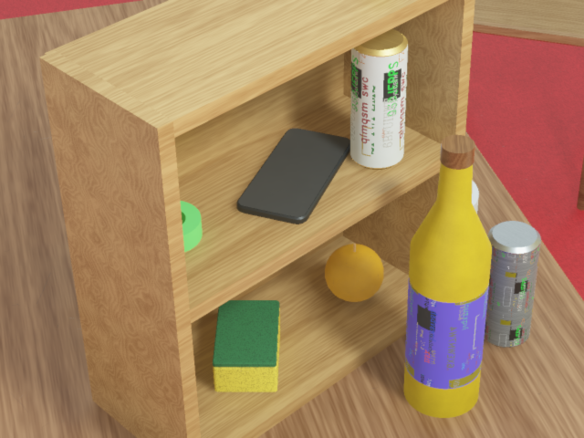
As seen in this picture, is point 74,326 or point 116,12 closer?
point 74,326

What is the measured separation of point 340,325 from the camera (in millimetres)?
1376

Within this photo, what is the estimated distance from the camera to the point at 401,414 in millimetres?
1289

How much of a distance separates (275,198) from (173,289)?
183 mm

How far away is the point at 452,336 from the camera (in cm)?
121.9

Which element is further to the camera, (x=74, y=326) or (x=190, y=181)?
(x=74, y=326)

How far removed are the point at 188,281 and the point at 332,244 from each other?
37.9cm

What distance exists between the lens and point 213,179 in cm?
126.4

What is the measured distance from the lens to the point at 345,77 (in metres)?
1.373

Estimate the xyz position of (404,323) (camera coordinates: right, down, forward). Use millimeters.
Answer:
(120, 112, 1376)

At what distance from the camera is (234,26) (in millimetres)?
1113

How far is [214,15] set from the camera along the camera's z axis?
3.712 feet

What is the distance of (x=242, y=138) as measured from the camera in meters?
1.301

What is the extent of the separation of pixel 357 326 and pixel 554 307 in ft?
0.731

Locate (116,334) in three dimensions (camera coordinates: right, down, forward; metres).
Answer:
(-0.164, 0.108, 1.201)

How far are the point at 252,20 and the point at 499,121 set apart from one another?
7.601 feet

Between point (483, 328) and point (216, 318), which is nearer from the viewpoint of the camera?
point (483, 328)
